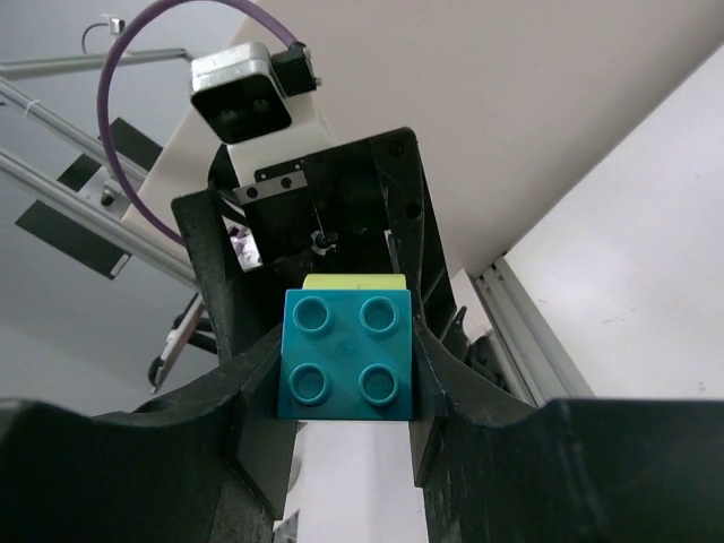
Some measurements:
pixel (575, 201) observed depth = 68.3 cm
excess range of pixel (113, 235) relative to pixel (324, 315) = 62.4 cm
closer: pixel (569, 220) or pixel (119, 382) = pixel (569, 220)
